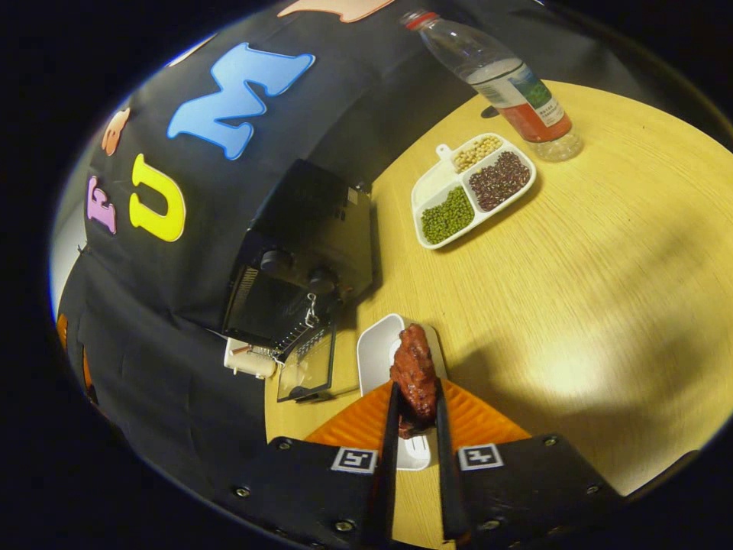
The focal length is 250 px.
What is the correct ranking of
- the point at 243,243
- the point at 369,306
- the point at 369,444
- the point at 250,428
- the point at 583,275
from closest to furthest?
the point at 369,444 → the point at 583,275 → the point at 243,243 → the point at 369,306 → the point at 250,428

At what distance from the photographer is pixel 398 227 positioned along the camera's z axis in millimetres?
353

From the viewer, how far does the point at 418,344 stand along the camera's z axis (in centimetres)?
13.0

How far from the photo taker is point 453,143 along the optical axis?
1.025 feet

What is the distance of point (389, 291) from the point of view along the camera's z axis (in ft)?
1.02

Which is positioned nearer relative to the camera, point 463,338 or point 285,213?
point 463,338

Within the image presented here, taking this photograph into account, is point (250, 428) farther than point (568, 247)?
Yes

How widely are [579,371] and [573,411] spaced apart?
0.03 m

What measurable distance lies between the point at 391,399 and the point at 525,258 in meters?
0.15

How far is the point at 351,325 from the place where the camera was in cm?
36.1

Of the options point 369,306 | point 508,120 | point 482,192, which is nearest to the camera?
point 508,120

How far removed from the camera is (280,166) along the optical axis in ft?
1.66

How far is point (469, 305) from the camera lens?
0.639 ft

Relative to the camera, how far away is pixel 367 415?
0.321ft

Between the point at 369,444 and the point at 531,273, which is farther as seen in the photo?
the point at 531,273

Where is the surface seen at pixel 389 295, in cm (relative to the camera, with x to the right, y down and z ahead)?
(2.8, 2.9, 30.8)

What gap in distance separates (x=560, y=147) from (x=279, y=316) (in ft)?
1.64

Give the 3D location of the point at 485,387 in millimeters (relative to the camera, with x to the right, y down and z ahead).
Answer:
(86, 97, 148)

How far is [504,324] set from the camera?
0.520 ft

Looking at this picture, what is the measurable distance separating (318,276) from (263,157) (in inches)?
16.31

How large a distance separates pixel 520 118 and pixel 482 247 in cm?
14.4

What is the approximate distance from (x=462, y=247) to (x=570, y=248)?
0.11 meters

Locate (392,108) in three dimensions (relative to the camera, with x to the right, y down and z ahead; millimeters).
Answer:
(31, -388, 387)
